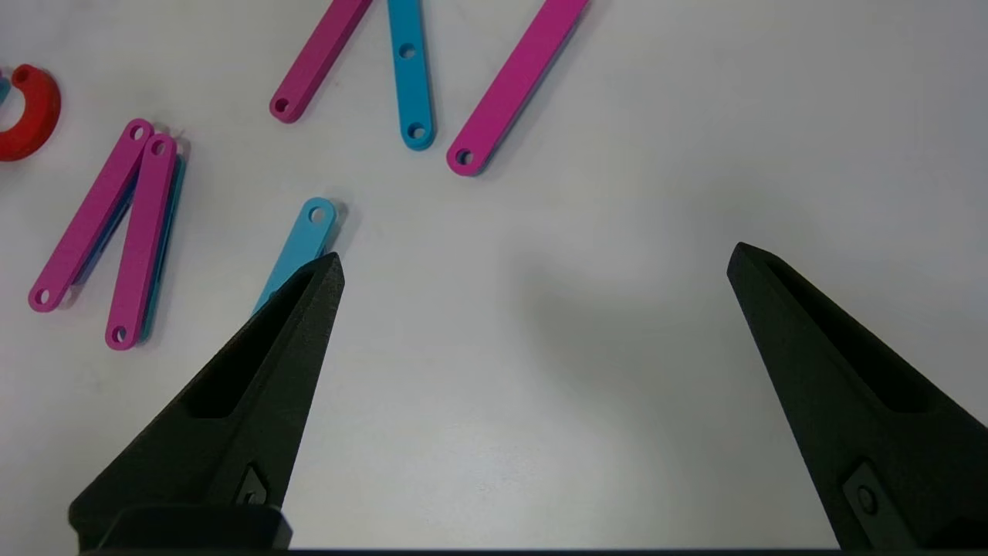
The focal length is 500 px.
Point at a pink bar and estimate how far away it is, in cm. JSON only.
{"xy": [77, 244], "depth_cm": 29.7}
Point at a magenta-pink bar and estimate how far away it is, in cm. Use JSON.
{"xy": [543, 39], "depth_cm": 26.6}
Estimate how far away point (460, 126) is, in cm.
28.0
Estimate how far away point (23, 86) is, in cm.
33.0
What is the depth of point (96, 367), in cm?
29.4
